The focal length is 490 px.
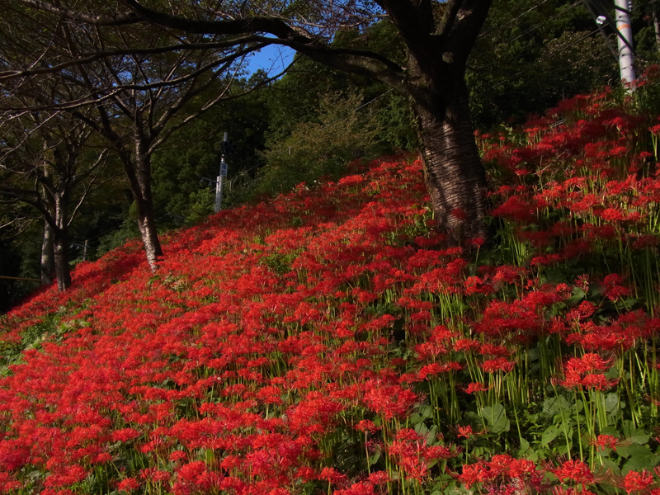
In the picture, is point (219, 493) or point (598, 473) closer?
point (598, 473)

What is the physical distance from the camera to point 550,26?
21.9 meters

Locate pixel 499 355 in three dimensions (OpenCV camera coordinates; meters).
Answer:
(0.99, 0.63, 2.85)

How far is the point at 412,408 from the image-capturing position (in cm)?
290

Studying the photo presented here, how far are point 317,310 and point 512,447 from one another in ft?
6.28

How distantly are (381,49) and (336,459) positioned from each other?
769 cm

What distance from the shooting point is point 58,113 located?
682cm

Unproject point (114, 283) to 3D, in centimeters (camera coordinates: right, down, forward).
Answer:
(-475, 79, 1075)

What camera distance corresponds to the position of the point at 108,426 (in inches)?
157

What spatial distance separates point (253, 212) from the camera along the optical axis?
9.98m

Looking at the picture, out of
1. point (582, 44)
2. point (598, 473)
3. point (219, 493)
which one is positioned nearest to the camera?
point (598, 473)

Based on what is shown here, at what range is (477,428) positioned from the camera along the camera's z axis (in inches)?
108

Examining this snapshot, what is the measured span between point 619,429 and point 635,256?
1.79 m

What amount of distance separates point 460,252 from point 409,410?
5.77ft

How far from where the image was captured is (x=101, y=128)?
10.2 metres

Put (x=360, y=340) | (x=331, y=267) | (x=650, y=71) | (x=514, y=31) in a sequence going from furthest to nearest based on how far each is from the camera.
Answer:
(x=514, y=31)
(x=650, y=71)
(x=331, y=267)
(x=360, y=340)

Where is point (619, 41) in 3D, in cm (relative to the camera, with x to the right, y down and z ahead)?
(480, -342, 810)

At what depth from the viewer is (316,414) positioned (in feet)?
8.81

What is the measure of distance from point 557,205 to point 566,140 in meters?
1.67

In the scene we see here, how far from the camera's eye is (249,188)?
20438 mm

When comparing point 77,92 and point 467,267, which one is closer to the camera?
point 467,267

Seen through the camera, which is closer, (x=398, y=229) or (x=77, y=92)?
(x=398, y=229)

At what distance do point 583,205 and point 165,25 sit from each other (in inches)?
171
